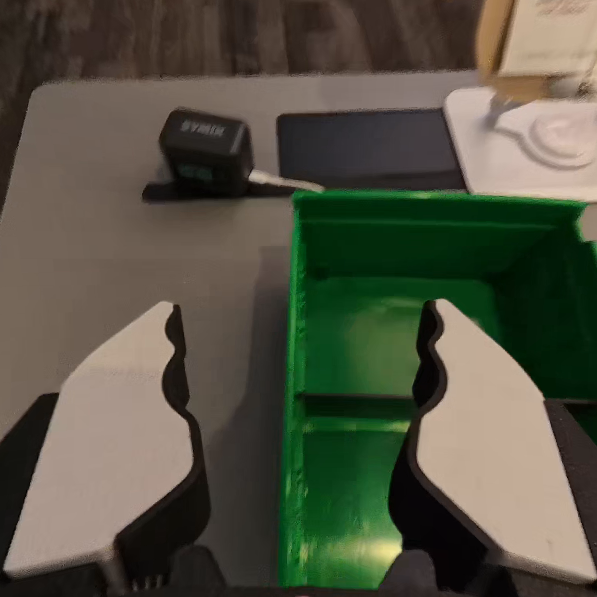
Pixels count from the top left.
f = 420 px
distance camera to the surface at [159, 48]: 66.4 inches
camera depth of the surface at [325, 248]: 14.0 inches
sensor-to-surface at [412, 362] distance: 13.8 inches
depth to the surface at [515, 390]: 3.5 inches
the surface at [96, 375] camera range: 3.6 inches
the surface at [358, 65] z-depth: 64.5 inches
